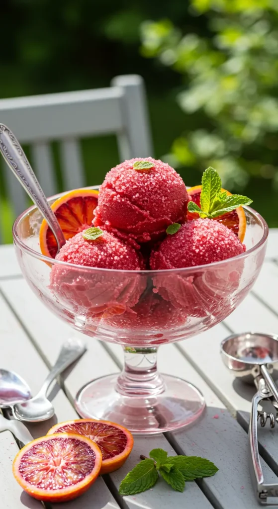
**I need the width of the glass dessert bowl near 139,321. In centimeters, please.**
approximately 14.0 cm

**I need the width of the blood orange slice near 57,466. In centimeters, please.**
approximately 4.7 cm

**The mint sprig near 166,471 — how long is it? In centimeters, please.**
approximately 4.9 cm

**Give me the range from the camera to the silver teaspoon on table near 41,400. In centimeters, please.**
approximately 60.2 cm

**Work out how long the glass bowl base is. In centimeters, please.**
approximately 7.8 cm

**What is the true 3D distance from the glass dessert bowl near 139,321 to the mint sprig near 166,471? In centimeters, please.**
approximately 8.1 cm

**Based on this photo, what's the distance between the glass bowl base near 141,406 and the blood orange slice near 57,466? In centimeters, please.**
approximately 9.2 cm

